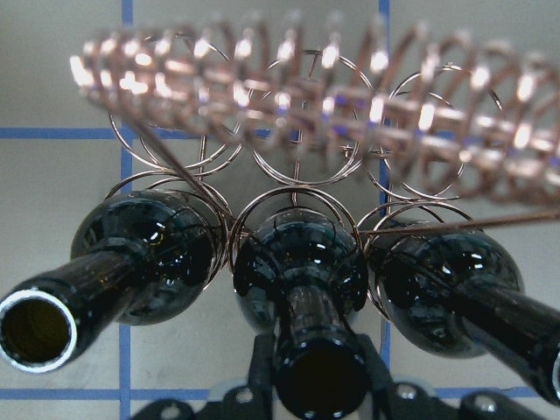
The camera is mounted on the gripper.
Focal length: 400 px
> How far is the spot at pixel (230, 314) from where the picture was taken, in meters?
~0.367 meters
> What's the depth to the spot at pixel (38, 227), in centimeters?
~36.4 centimeters
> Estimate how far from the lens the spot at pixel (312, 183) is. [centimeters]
~36.5 centimeters
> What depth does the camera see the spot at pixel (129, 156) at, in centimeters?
~36.5 centimeters
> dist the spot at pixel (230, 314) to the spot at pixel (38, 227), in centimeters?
~19.0 centimeters
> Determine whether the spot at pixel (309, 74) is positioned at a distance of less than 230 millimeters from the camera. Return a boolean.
false
